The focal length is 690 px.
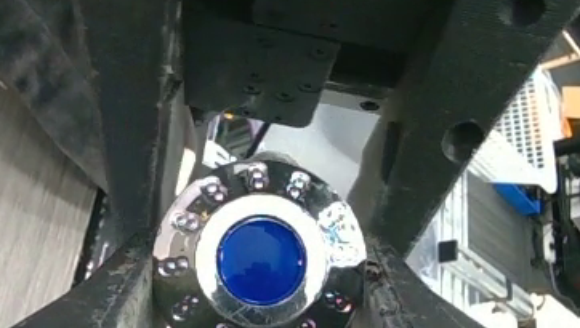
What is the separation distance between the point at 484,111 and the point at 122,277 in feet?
0.264

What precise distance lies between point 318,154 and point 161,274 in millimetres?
639

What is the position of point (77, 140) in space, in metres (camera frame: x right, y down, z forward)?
(-0.136, -0.015, 0.436)

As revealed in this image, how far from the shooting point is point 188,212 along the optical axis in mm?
129

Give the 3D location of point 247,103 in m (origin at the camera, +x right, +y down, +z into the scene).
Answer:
(-0.012, -0.018, 0.199)

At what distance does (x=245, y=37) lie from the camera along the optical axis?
0.171 metres

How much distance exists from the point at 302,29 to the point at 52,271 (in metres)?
0.372

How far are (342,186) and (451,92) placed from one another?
0.646 metres

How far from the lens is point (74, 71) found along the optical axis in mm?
424

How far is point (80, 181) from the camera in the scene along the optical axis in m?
0.513

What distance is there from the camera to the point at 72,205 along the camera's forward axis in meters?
0.503

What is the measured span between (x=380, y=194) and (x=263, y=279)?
0.055m

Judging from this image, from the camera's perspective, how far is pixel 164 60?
0.141 m

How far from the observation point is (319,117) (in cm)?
78.5

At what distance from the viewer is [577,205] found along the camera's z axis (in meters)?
3.717

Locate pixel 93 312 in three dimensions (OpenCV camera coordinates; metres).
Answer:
(-0.028, 0.021, 0.097)

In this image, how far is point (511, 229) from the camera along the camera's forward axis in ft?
10.497
